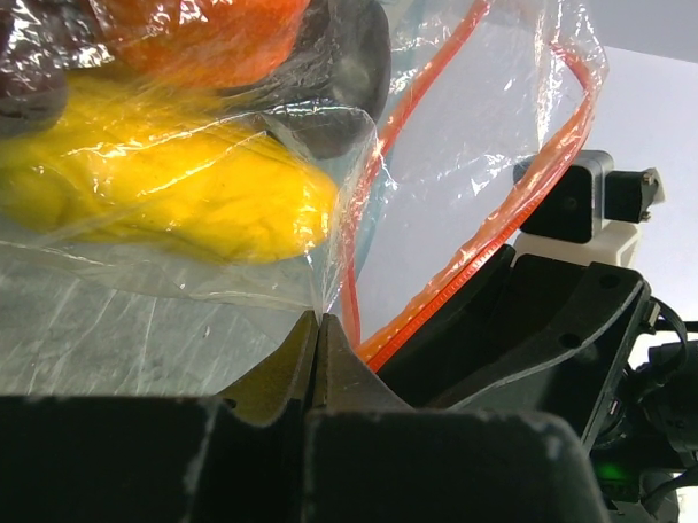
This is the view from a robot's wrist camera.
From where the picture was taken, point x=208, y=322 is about 14.2 inches away.
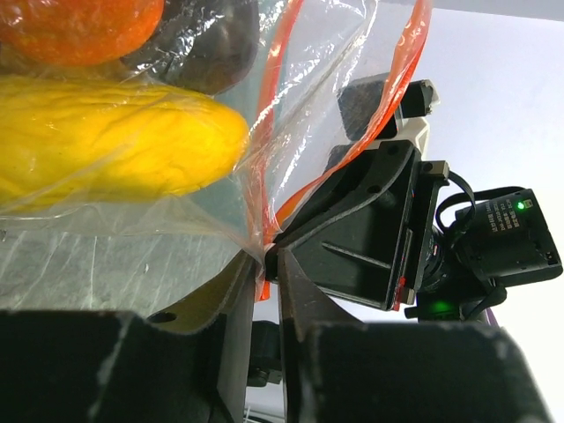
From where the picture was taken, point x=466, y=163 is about 30.3 inches away.
